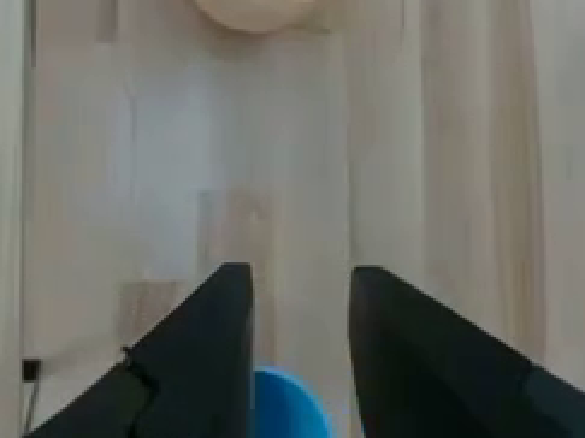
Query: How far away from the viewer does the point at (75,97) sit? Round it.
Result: 16 inches
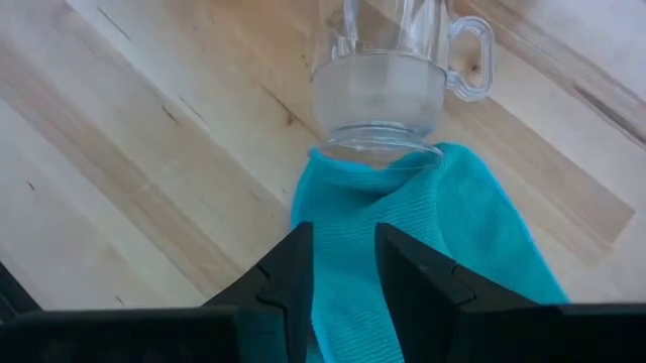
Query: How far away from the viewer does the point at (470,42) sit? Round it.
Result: 8 inches
